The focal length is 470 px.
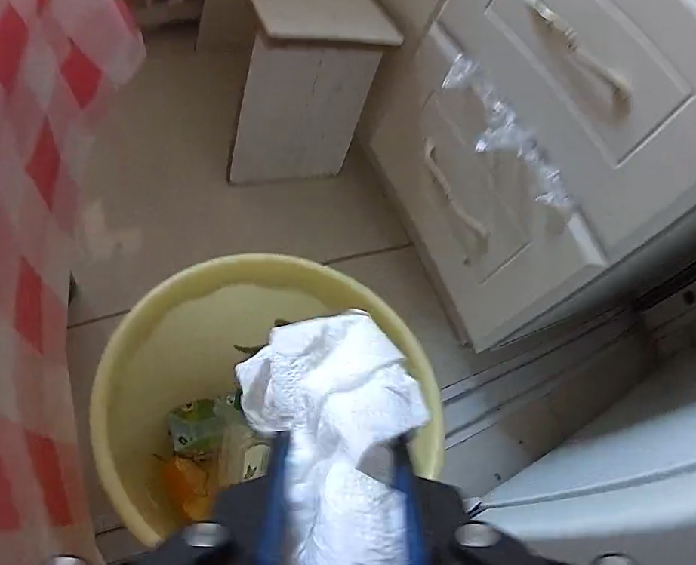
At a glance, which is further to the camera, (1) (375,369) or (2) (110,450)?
(2) (110,450)

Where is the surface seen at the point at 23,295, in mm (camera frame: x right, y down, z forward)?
(-195, 3, 231)

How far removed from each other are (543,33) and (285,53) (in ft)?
0.885

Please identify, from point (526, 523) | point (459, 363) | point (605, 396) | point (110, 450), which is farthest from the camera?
point (605, 396)

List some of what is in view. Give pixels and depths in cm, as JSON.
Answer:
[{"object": "yellow trash bin", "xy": [156, 322], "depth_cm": 28.2}, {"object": "crumpled white paper napkin", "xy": [337, 443], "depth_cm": 9.6}, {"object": "white stool", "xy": [300, 58], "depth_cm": 48.0}]

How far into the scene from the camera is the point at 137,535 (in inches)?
7.73

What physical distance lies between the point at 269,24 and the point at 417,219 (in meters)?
0.299

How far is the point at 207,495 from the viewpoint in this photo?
39.3 centimetres

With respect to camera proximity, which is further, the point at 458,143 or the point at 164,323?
the point at 458,143

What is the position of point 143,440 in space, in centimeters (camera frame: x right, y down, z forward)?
(-16.3, 12.3, 32.9)

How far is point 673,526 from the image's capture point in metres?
0.193

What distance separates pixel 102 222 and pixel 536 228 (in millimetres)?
519

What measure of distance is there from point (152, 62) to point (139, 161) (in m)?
0.243

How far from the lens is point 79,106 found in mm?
340

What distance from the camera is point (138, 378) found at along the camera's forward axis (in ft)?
0.938

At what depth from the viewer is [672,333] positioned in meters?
0.777

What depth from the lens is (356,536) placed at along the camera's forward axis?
3.15 inches

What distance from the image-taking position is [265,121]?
1.829ft
